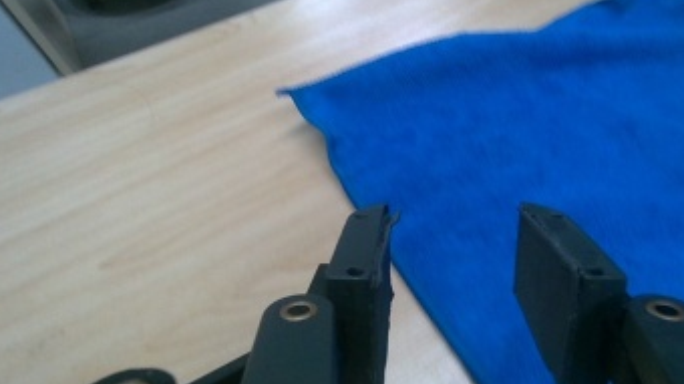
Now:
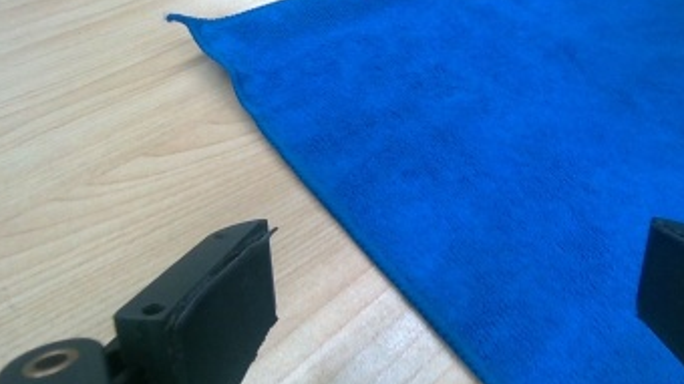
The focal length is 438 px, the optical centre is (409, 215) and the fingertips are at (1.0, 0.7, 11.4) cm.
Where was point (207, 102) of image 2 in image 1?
[306, 168]
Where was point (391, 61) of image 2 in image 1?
[460, 130]
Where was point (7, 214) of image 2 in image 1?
[170, 323]
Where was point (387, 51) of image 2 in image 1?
[458, 120]
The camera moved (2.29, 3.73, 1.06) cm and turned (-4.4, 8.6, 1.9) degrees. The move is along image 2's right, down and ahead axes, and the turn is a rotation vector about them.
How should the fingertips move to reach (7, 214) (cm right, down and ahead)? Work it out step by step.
Same point in image 1: (170, 323)
Lens distortion: small
With the camera's turn undone = (170, 323) rotated by (4.4, -8.6, -1.9) degrees = (85, 306)
Shift in y = 306 - 214 = 92 px
Pixels from centre = 306 - 215 = 91 px
Depth = (focal length × move down - pixels from centre × move ahead) / shift = (438 × 3.73 - 91 × 1.06) / 92 = (1633.74 - 96.46) / 92 = 1537.28 / 92 = 16.7 cm
Right of the camera ≈ -15.5 cm
Down from the camera ≈ 0.0 cm
Offset = (right, down, depth) - fingertips = (-15.5, 0.0, 16.7) - (1.0, 0.7, 11.4) = (-16.5, -0.7, 5.3) cm
If I closed now, would that point be between the fingertips? no
